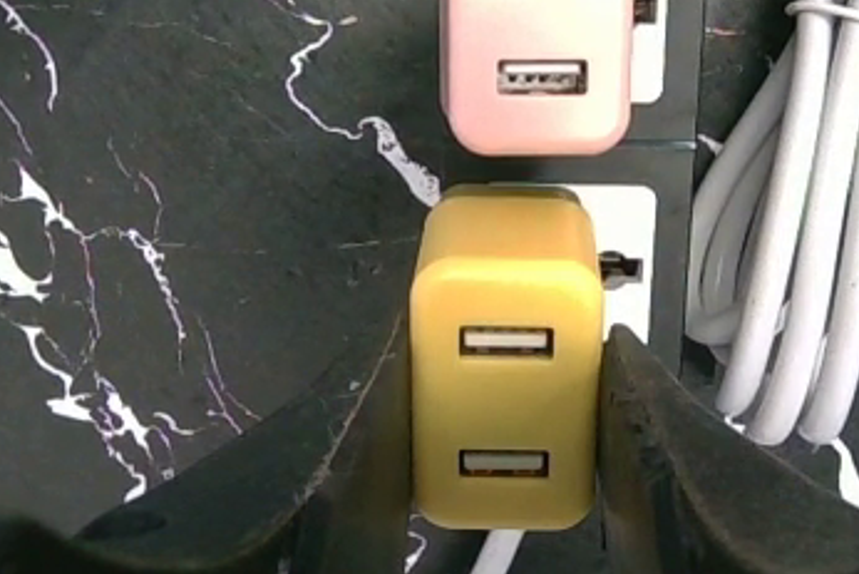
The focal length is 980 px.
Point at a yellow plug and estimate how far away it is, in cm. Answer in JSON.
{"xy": [505, 296], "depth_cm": 12.5}
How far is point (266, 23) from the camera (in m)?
0.204
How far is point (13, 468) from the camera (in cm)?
22.3
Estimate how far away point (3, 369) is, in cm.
21.8
